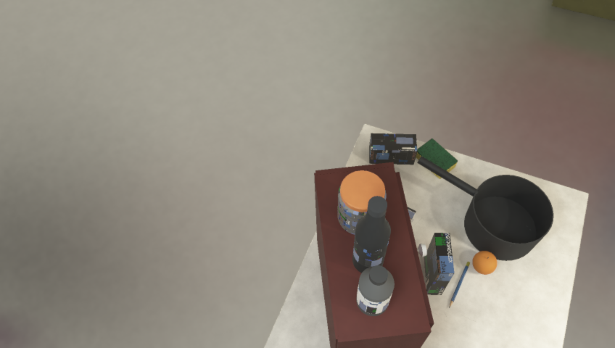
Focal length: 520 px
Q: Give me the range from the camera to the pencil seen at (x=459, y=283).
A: 134 centimeters
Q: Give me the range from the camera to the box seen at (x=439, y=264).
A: 121 centimeters
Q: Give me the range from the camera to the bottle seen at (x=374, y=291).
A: 86 centimeters
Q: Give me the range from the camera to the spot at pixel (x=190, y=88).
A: 265 centimeters
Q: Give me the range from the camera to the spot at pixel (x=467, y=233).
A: 141 centimeters
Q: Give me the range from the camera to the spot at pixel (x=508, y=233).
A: 142 centimeters
